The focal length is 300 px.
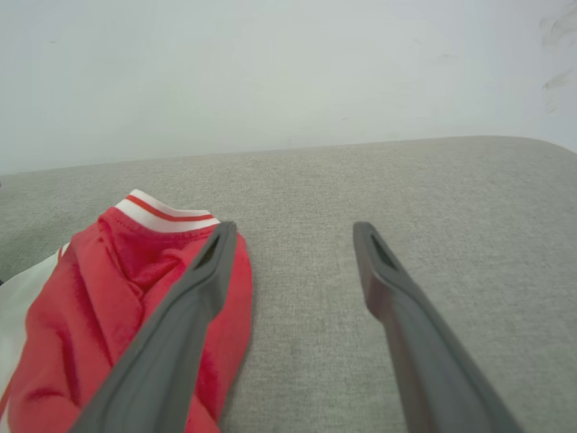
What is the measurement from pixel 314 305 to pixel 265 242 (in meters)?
0.068

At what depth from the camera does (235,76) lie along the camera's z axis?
497 millimetres

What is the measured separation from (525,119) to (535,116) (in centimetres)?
1.7

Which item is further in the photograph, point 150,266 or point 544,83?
point 544,83

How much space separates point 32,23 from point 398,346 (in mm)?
688

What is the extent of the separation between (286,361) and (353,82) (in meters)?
0.468

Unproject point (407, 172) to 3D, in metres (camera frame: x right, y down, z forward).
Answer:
(0.125, -0.046, 0.306)

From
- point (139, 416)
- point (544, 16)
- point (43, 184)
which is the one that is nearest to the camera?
point (139, 416)

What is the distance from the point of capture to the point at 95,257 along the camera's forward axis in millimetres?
155

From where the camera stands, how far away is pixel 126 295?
0.484 ft

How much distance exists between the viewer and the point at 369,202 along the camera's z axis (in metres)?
0.264

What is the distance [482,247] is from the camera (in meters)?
0.212

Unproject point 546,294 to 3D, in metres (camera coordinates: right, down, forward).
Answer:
(0.161, 0.049, 0.178)

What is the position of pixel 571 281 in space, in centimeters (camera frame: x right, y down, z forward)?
(18.4, 4.3, 18.3)

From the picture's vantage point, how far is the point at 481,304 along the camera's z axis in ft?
0.579

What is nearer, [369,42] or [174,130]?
[369,42]

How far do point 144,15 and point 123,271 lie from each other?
1.547 feet

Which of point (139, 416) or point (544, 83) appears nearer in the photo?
point (139, 416)

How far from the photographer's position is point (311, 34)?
457 millimetres

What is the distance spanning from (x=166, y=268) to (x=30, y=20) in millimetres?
573

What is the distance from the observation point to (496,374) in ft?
0.475

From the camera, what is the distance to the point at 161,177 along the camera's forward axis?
34.9cm

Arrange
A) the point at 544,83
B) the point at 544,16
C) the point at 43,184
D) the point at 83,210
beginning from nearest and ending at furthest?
the point at 83,210, the point at 43,184, the point at 544,16, the point at 544,83
